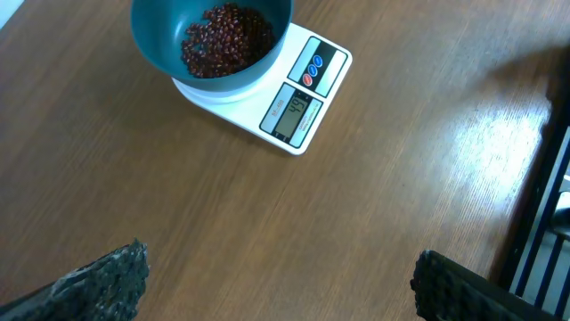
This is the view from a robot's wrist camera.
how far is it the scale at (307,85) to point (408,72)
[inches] 5.4 in
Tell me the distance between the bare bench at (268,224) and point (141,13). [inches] 10.6 in
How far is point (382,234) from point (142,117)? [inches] 13.3 in
